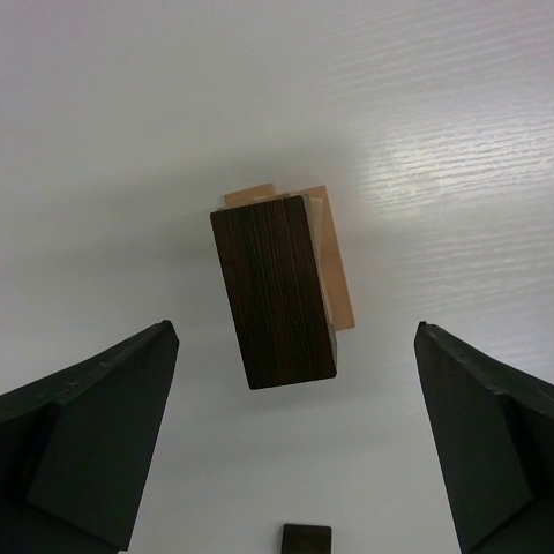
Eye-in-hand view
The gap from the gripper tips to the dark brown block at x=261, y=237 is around 0.03m.
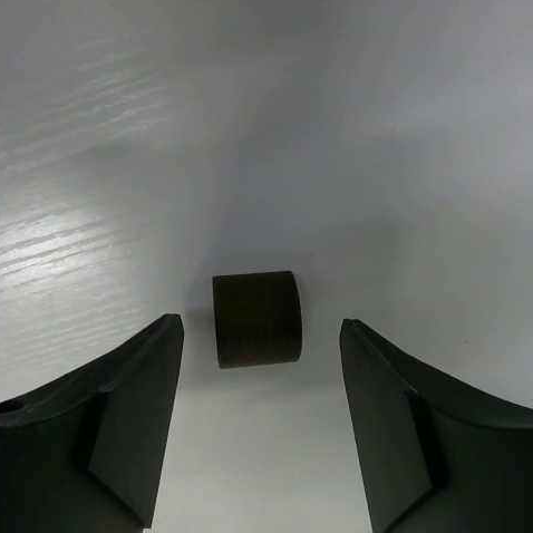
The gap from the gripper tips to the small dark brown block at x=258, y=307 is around 0.01m.
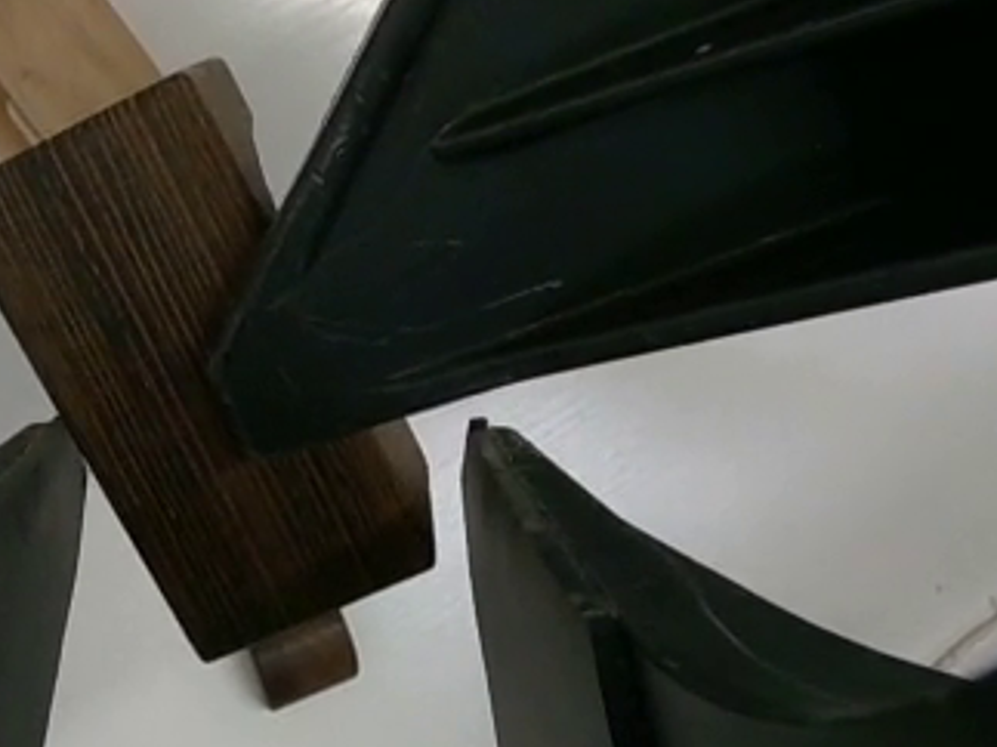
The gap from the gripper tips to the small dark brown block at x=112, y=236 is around 0.04m.
